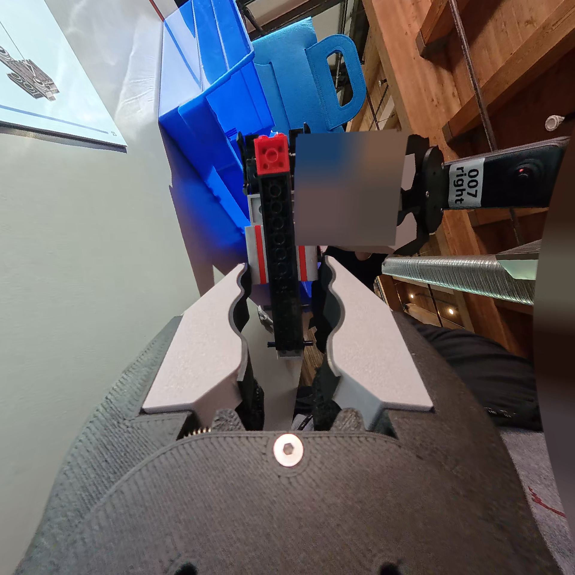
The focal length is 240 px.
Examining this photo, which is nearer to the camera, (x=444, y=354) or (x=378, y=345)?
(x=378, y=345)

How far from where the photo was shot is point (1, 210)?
8.2 cm

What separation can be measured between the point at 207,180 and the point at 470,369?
1.216ft

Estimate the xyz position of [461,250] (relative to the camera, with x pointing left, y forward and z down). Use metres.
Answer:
(-2.529, 3.504, -0.533)

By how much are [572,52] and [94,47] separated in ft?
11.668

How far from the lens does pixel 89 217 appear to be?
0.115 metres

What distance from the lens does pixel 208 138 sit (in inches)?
9.02

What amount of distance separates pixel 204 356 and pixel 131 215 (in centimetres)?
11.6

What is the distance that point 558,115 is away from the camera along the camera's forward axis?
221.8 centimetres

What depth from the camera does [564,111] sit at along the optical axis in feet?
7.107

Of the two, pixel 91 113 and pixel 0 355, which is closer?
pixel 0 355

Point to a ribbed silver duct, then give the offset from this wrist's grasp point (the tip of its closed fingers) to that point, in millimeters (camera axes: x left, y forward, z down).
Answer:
(451, 277), offset (-2169, 3040, -121)

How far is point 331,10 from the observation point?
4.201 metres

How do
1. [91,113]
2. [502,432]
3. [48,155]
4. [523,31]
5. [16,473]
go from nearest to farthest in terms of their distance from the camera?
1. [16,473]
2. [48,155]
3. [91,113]
4. [502,432]
5. [523,31]

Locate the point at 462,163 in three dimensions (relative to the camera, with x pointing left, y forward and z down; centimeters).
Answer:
(-15.5, 21.3, -11.0)

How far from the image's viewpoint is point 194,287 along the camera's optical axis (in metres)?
0.187

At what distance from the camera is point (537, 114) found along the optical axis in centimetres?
239.2

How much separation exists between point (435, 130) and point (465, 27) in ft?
3.315
